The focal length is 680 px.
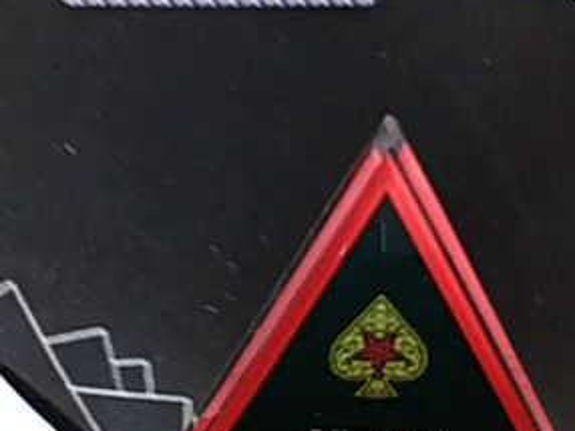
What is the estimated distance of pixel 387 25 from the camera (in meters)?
0.121

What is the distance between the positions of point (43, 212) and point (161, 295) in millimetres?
28

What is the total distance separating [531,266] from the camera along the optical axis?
0.413 ft

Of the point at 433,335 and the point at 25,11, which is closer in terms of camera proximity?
the point at 433,335

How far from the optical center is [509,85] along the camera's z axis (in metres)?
0.122

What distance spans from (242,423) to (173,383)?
47 mm

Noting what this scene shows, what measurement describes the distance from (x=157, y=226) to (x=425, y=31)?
0.062 metres

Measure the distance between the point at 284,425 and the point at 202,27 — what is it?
2.89 inches

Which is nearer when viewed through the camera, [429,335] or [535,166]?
[429,335]

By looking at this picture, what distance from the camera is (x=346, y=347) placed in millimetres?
84

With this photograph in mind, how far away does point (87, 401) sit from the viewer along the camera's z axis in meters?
0.134

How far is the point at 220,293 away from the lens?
130 mm

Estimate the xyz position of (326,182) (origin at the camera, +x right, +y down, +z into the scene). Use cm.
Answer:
(0.7, -0.6, 12.6)

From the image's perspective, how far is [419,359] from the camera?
0.084 m

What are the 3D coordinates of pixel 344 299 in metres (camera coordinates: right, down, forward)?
(0.007, 0.010, 0.083)

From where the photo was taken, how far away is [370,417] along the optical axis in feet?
0.282

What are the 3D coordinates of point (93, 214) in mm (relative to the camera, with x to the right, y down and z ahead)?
(-38, 0, 129)

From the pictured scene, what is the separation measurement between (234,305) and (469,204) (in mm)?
48

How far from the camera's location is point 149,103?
12.6 centimetres

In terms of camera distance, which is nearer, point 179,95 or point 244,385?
point 244,385
